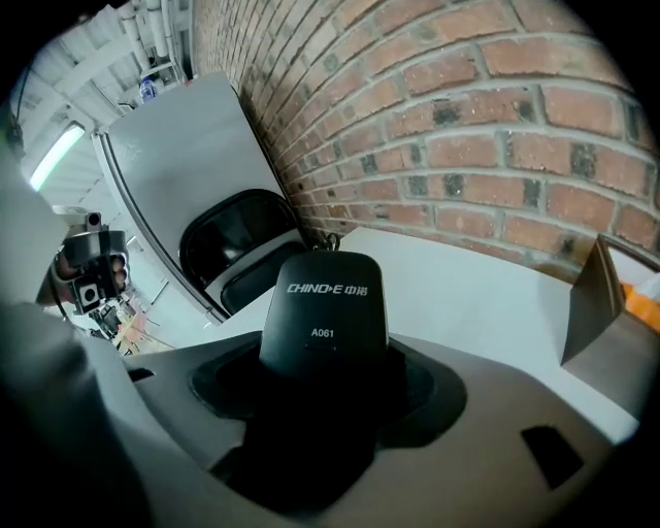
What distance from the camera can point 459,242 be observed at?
0.24m

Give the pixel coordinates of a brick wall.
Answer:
(464, 112)

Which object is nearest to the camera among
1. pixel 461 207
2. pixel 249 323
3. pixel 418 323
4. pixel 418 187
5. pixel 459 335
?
pixel 459 335

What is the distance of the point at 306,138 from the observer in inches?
14.94

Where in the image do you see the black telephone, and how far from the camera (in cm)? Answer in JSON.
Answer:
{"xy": [321, 308], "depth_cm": 7.5}

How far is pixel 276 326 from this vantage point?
7.4cm

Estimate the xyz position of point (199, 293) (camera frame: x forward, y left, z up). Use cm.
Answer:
(43.7, 44.6, -12.2)

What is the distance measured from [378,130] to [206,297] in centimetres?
67.8

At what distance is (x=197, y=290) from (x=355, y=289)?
586mm

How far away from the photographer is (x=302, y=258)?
0.09 m

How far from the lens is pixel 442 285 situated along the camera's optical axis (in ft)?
0.67

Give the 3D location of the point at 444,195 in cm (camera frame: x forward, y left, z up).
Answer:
(21.5, -19.6, 10.6)

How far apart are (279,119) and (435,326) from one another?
66.0 centimetres

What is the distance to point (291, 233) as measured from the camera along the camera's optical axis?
0.59 metres

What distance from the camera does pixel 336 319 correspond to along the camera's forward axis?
0.07 m

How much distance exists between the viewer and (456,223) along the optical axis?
22.5 cm

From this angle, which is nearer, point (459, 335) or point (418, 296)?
point (459, 335)

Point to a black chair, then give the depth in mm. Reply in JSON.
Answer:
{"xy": [240, 238], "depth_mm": 471}

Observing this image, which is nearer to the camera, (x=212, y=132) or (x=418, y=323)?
(x=418, y=323)

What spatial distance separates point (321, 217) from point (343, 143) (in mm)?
332
